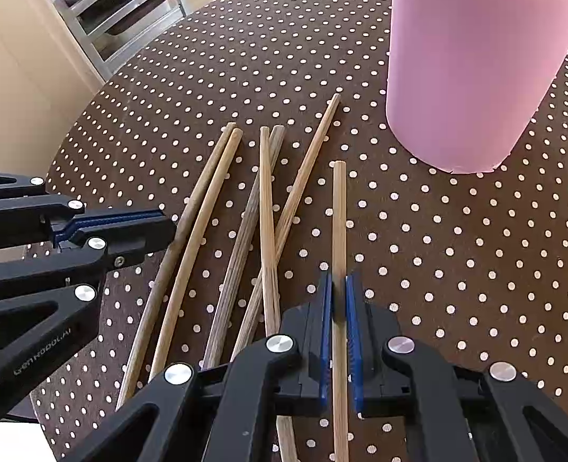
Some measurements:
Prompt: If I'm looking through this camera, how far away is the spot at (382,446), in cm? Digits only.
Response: 10.8

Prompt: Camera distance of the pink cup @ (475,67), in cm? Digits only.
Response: 8.9

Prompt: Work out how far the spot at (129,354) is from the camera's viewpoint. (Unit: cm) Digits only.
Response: 14.3

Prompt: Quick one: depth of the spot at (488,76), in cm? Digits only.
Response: 8.9

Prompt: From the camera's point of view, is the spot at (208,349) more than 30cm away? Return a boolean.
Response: false

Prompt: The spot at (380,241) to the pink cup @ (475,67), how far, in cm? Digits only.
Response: 8.1

